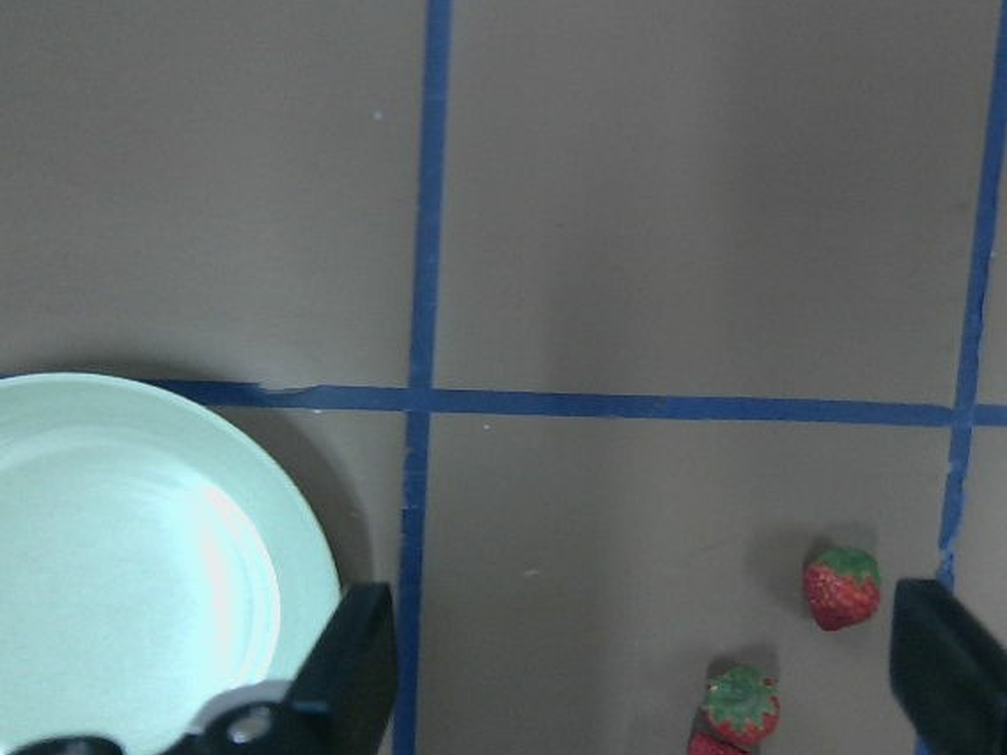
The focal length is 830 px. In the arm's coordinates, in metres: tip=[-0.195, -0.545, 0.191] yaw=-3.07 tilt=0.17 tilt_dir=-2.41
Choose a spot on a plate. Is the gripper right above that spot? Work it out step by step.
Plate: pixel (167, 569)
Where the gripper would land: (557, 450)
Error right in the image: about -0.158 m
Error up in the image: about -0.043 m
Image right, in the arm's axes = (cos(yaw), sin(yaw)) = (cos(-3.07), sin(-3.07)) = (-0.997, -0.072)
Image up, in the arm's axes = (-sin(yaw), cos(yaw)) = (0.072, -0.997)
Move = error right * image right + error up * image up = -0.158 * (-0.997, -0.072) + (-0.043) * (0.072, -0.997) = (0.154, 0.054) m
Target = tip + move = (-0.195, -0.545) + (0.154, 0.054) = (-0.041, -0.491) m
Distance to move = sqrt(0.154^2 + 0.054^2) = 0.163 m
Lined up (within 0.02 m)? 0.163 >= 0.02, so no
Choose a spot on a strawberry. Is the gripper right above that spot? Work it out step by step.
Strawberry: pixel (841, 578)
Where the gripper would land: (557, 450)
Error right in the image: about 0.116 m
Error up in the image: about -0.055 m
Image right, in the arm's axes = (cos(yaw), sin(yaw)) = (cos(-3.07), sin(-3.07)) = (-0.997, -0.072)
Image up, in the arm's axes = (-sin(yaw), cos(yaw)) = (0.072, -0.997)
Move = error right * image right + error up * image up = 0.116 * (-0.997, -0.072) + (-0.055) * (0.072, -0.997) = (-0.120, 0.046) m
Target = tip + move = (-0.195, -0.545) + (-0.120, 0.046) = (-0.315, -0.499) m
Distance to move = sqrt((-0.120)^2 + 0.046^2) = 0.129 m
Lined up (within 0.02 m)? 0.129 >= 0.02, so no
